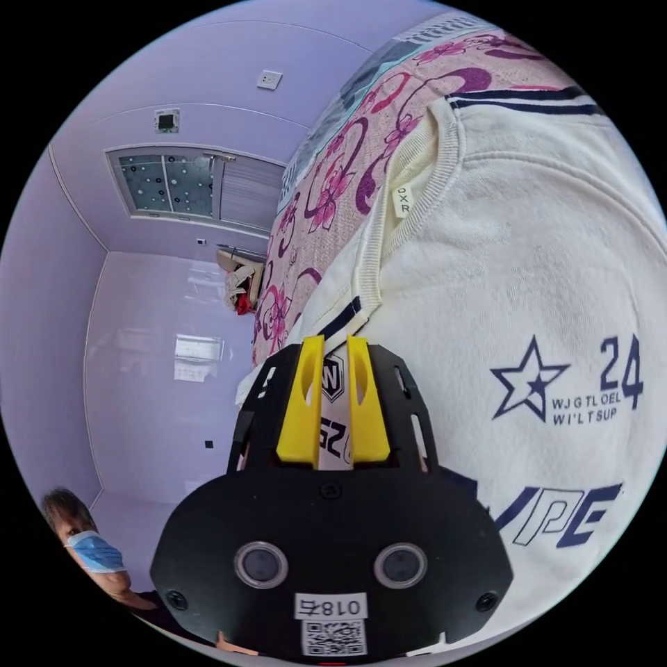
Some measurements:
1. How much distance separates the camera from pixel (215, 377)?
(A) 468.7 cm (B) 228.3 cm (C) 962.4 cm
B
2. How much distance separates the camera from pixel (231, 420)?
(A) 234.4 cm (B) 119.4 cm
A
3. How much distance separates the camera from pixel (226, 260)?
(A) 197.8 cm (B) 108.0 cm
A
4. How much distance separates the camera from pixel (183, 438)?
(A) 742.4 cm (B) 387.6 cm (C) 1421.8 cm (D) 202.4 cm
D
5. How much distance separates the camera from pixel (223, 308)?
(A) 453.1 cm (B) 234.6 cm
B
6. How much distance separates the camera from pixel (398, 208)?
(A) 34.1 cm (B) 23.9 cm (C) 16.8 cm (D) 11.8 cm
D
